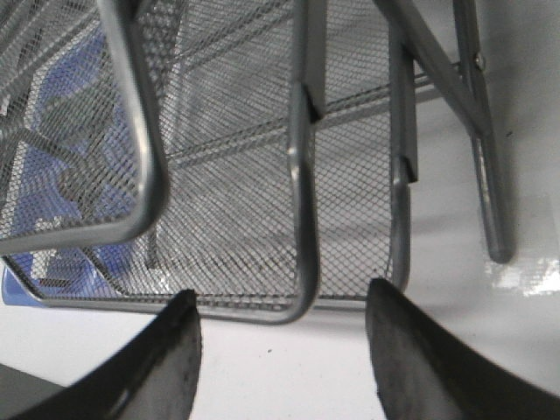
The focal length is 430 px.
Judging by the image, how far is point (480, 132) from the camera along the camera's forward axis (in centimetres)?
19.9

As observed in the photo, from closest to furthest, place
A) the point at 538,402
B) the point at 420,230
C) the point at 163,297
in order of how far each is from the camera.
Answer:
1. the point at 538,402
2. the point at 420,230
3. the point at 163,297

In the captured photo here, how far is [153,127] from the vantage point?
9.0cm

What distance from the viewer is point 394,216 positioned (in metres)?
0.169

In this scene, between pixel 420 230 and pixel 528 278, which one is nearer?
pixel 528 278

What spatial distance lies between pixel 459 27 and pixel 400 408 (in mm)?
192

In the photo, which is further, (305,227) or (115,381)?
(305,227)

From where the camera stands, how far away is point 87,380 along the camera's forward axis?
73mm

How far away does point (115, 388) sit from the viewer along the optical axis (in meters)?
0.070

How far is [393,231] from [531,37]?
0.127 m

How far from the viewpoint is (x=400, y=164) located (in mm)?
163

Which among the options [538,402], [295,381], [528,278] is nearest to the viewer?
[538,402]

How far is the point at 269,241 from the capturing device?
0.974ft

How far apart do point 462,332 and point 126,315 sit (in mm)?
295

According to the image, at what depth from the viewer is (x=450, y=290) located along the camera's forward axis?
0.211 metres

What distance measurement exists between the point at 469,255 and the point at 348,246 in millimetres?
68

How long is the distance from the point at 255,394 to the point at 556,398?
0.791 ft

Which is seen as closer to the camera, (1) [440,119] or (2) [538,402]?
(2) [538,402]

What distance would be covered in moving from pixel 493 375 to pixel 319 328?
0.193 m

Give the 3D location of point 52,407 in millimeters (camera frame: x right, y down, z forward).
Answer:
(-34, 31, 65)

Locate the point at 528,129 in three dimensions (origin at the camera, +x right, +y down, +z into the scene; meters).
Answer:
(0.118, -0.033, 0.203)

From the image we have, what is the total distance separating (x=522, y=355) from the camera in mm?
186

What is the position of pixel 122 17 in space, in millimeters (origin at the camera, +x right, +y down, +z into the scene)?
(-29, -34, 82)
